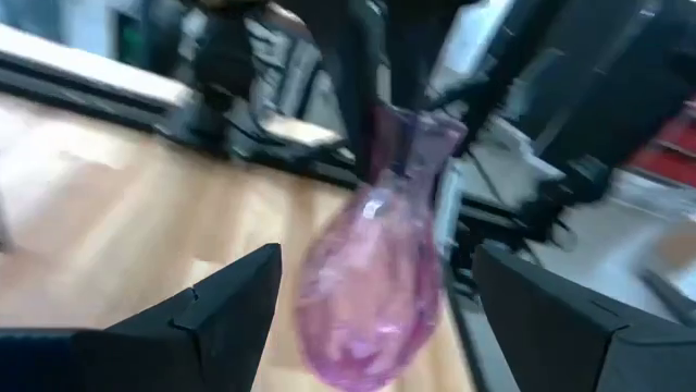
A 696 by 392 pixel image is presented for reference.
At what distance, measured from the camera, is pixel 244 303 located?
3.03 inches

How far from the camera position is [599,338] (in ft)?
0.197

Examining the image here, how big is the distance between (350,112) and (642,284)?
3.356 m

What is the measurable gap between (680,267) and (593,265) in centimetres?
101.3

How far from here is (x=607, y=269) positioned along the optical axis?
101.64 inches

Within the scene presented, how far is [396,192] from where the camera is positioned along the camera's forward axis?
0.128 metres

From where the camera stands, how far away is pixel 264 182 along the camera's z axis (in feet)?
1.725

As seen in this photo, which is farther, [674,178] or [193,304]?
[674,178]

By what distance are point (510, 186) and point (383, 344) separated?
325.4cm

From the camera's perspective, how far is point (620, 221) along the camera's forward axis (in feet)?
11.385

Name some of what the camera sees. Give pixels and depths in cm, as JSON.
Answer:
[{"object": "pink vase", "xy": [375, 284], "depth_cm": 12.9}]

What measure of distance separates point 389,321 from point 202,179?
1.372 ft

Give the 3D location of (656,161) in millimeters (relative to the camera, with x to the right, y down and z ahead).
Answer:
(3390, -415, 3855)

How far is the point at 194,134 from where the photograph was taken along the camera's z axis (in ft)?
1.684

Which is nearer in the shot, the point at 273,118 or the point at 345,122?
the point at 345,122

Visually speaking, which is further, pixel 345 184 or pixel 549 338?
pixel 345 184

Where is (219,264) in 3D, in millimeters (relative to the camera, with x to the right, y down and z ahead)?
(-144, 71, 386)

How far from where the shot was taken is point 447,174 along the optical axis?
557 millimetres
